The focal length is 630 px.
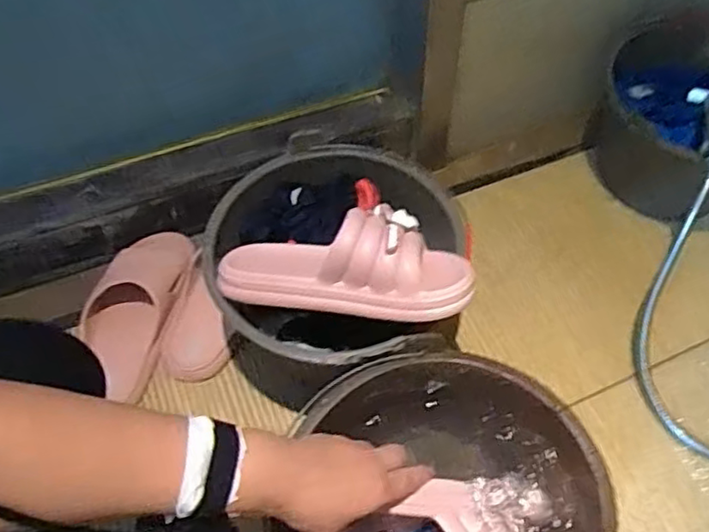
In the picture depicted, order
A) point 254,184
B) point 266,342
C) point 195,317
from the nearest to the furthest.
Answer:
point 266,342 < point 254,184 < point 195,317

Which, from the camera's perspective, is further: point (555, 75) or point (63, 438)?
point (555, 75)

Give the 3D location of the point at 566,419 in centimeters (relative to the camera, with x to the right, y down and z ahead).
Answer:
(19.0, 13.7, 55.5)

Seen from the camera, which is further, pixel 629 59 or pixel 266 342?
pixel 629 59

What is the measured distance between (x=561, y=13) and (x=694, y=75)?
21.6 centimetres

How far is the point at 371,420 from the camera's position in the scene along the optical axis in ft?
2.07

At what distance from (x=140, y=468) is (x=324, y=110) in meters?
0.62

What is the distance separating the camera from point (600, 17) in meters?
0.89

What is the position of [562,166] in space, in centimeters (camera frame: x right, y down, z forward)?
(32.4, -15.6, 96.0)

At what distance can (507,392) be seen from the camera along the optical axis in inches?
24.81

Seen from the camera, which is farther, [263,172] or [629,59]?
[629,59]

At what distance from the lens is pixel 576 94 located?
3.219 ft

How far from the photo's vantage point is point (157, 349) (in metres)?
0.82

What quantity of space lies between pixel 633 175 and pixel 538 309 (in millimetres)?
272

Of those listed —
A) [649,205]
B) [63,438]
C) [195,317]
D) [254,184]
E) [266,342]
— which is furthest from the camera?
[649,205]

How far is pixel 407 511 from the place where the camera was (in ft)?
1.77

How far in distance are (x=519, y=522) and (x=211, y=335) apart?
43.2 cm

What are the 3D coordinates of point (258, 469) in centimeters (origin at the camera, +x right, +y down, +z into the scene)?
(-6.6, 14.2, 45.1)

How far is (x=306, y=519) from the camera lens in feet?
1.54

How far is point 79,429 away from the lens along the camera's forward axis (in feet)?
1.31

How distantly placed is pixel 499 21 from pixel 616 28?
21.2 centimetres

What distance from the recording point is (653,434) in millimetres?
732

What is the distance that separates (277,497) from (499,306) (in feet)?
1.52
